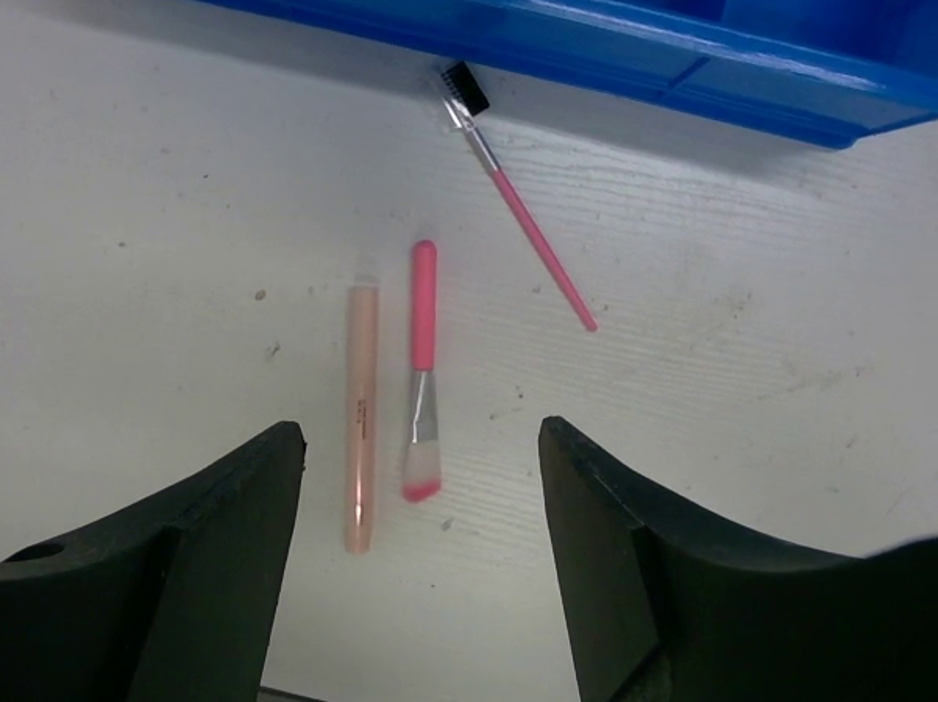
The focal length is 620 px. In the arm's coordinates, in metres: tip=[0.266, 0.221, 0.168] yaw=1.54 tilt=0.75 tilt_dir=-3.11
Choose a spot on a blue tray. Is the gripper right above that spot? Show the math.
Blue tray: at (821, 58)
Where the gripper would land: (450, 354)
Offset right in the image ≈ 0.118 m
Offset up in the image ≈ 0.100 m
Image right, in the arm's axes = (cos(yaw), sin(yaw)) = (cos(1.54), sin(1.54)) = (0.031, 1.000)
Image up, in the arm's axes = (-sin(yaw), cos(yaw)) = (-1.000, 0.031)
Move = offset right × image right + offset up × image up = 0.118 × (0.031, 1.000) + 0.100 × (-1.000, 0.031) = (-0.096, 0.121) m
Goal = tip + move = (0.266, 0.221) + (-0.096, 0.121) = (0.170, 0.342) m
Distance to move = √((-0.096)² + 0.121²) = 0.154 m
Lined up (within 0.02 m)? 0.154 ≥ 0.02, so no
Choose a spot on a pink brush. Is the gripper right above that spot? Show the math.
Pink brush: at (423, 464)
Where the gripper would land: (450, 354)
Offset right in the image ≈ -0.014 m
Offset up in the image ≈ -0.054 m
Image right, in the arm's axes = (cos(yaw), sin(yaw)) = (cos(1.54), sin(1.54)) = (0.031, 1.000)
Image up, in the arm's axes = (-sin(yaw), cos(yaw)) = (-1.000, 0.031)
Move = offset right × image right + offset up × image up = -0.014 × (0.031, 1.000) + (-0.054) × (-1.000, 0.031) = (0.054, -0.016) m
Goal = tip + move = (0.266, 0.221) + (0.054, -0.016) = (0.320, 0.205) m
Distance to move = √(0.054² + (-0.016)²) = 0.056 m
Lined up (within 0.02 m)? 0.056 ≥ 0.02, so no
